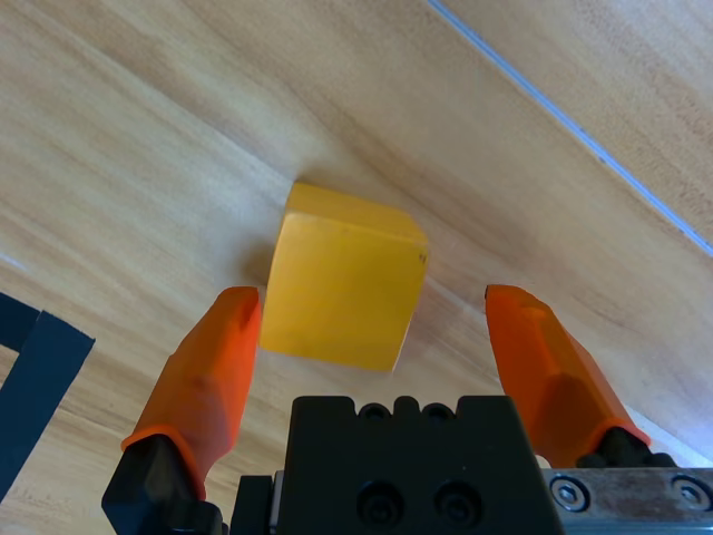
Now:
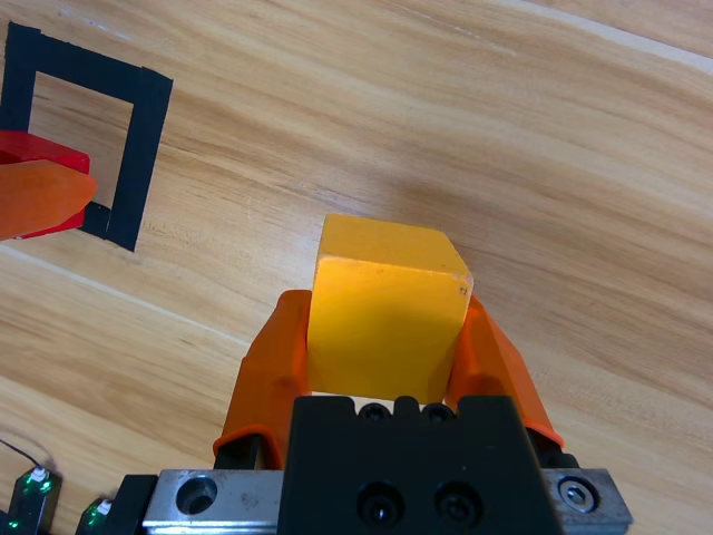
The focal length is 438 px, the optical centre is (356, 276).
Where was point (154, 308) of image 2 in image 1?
out of view
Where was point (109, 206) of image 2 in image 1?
out of view
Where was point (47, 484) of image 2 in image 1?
out of view
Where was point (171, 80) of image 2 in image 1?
[90, 339]
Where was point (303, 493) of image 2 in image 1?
on the gripper
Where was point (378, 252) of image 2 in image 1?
moved
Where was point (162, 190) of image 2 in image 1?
[52, 459]
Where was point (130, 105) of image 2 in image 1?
[13, 353]
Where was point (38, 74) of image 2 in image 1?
out of view
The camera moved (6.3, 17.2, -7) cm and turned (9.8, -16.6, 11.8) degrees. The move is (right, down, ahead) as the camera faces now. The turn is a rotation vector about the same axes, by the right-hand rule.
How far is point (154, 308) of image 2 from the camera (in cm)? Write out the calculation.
In image 1: out of view, so can't triangulate
Depth ~ 26.8 cm
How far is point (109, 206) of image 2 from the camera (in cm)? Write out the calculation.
In image 1: out of view, so can't triangulate
Depth ~ 25.9 cm
